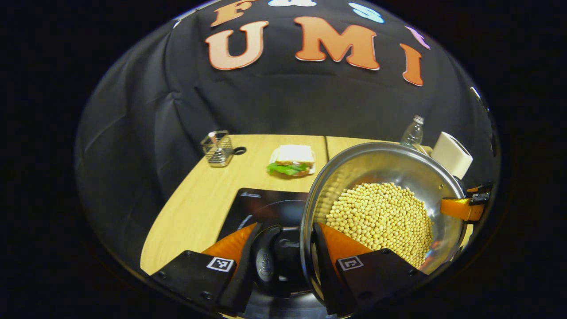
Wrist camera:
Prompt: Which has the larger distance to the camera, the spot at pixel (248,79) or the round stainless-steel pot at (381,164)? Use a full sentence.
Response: Of the spot at pixel (248,79) and the round stainless-steel pot at (381,164), the one sitting further away is the spot at pixel (248,79).

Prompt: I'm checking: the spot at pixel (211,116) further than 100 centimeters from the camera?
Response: no

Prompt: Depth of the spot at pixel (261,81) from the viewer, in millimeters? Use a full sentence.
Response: The z-distance from the camera to the spot at pixel (261,81) is 473 millimeters.

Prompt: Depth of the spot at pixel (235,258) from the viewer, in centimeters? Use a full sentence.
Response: Relative to the camera, the spot at pixel (235,258) sits at a depth of 7.3 centimeters.

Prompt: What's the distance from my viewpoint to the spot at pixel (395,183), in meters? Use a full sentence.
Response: Relative to the camera, the spot at pixel (395,183) sits at a depth of 0.204 meters.

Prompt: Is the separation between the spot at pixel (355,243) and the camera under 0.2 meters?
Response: yes

